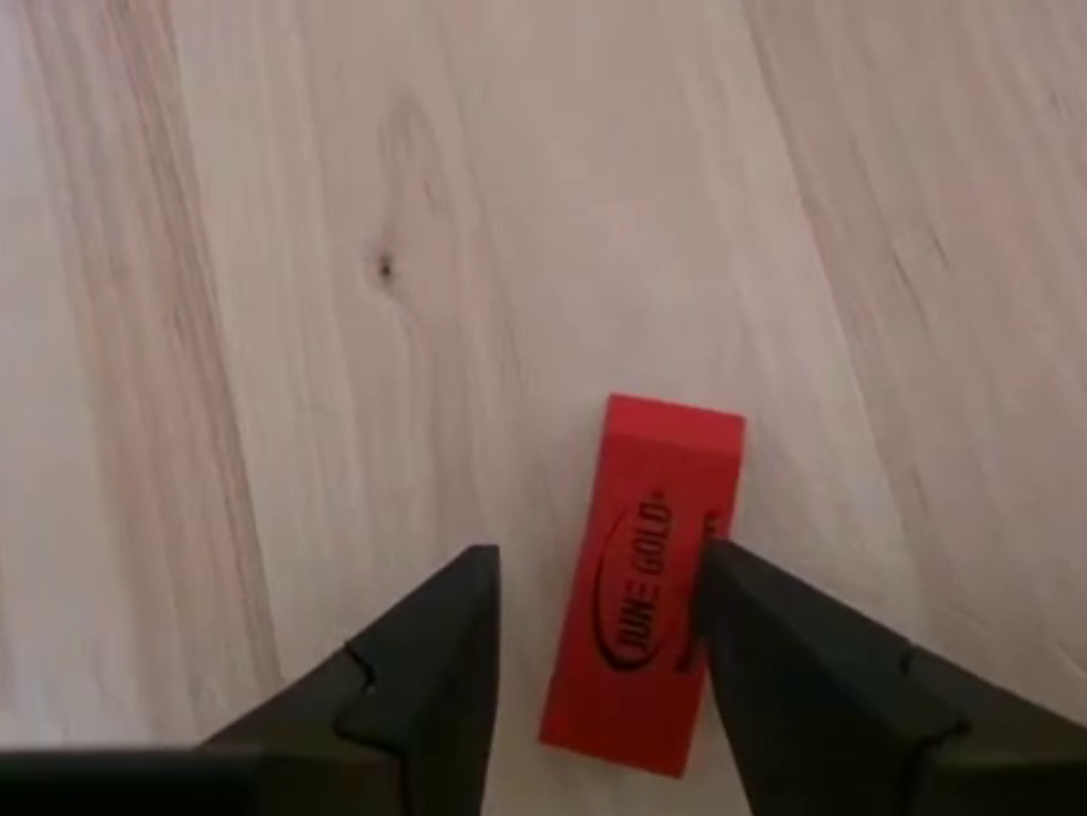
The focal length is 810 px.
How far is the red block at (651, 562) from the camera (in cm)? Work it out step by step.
Physical span ≈ 4.7 cm
Edges: (611, 761), (684, 405)
Span in pixels = √((684 − 611)² + (761 − 405)²) = 363 px
Depth = focal length × physical span ÷ span in pixels = 810 × 4.7 ÷ 363 = 10.5 cm
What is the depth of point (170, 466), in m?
0.12
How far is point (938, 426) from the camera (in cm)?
10.6
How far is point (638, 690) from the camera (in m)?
0.10
